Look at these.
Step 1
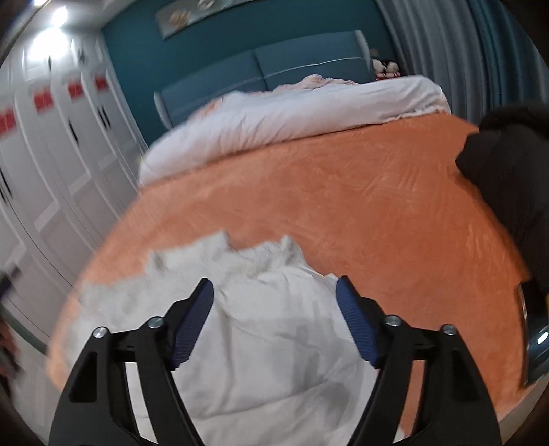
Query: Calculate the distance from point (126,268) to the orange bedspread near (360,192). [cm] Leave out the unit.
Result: 63.7
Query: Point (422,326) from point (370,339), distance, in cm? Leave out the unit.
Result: 20.2
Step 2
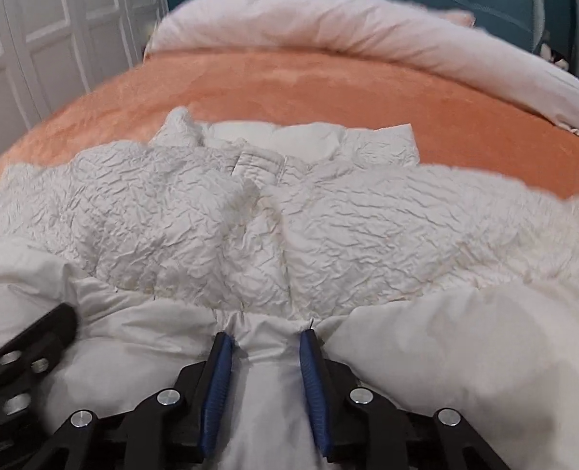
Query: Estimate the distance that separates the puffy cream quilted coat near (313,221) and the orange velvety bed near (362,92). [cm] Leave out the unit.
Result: 39.7
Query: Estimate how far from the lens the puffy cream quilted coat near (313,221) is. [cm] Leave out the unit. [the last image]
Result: 12.0
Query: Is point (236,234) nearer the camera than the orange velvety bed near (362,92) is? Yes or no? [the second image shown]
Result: yes
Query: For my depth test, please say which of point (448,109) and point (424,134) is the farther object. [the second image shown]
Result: point (448,109)
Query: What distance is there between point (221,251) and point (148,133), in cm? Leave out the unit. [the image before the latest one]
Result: 212.5
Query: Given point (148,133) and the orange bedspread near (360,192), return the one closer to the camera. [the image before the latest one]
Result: orange bedspread near (360,192)
